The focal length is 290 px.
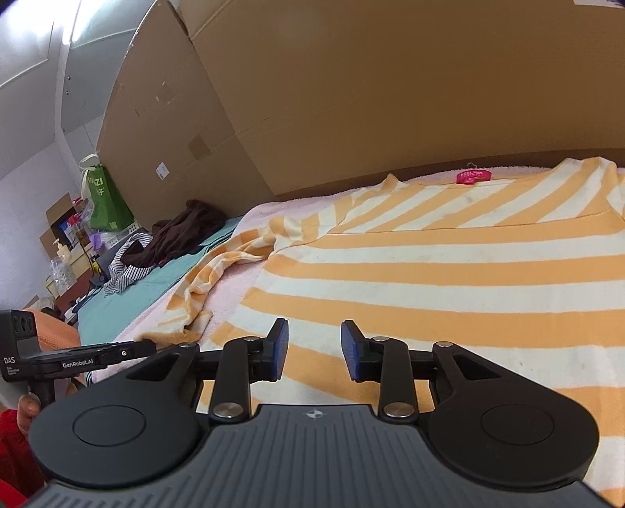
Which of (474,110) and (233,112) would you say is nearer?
(474,110)

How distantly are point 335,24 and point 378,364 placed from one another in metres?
0.370

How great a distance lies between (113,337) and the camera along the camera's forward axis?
0.402 metres

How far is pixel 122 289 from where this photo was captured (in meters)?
0.609

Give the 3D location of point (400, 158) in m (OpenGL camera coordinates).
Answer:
(0.110, 0.138, -0.361)

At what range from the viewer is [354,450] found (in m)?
0.046

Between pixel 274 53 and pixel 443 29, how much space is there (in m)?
0.234

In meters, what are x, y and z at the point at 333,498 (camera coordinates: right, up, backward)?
(0.002, -0.038, -0.035)

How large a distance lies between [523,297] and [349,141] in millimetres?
319

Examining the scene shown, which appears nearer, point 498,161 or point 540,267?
point 540,267

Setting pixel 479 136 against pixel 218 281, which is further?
pixel 218 281

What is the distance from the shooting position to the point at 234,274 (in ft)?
1.176

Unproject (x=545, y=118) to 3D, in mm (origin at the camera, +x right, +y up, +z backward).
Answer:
(257, 161, -220)

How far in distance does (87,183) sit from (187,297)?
1.090m

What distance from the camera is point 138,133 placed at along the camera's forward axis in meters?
0.648

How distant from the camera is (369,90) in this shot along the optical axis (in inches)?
12.35

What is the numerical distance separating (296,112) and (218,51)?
0.185m

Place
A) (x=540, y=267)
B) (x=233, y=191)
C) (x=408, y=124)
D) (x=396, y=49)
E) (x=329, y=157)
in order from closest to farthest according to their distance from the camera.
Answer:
(x=540, y=267) < (x=396, y=49) < (x=408, y=124) < (x=329, y=157) < (x=233, y=191)

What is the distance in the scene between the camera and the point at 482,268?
17.4 centimetres

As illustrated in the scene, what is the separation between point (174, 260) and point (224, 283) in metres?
0.343

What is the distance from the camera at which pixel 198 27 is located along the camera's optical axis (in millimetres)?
341

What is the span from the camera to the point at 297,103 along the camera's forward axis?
0.376 metres

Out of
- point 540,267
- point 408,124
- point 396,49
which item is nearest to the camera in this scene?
point 540,267
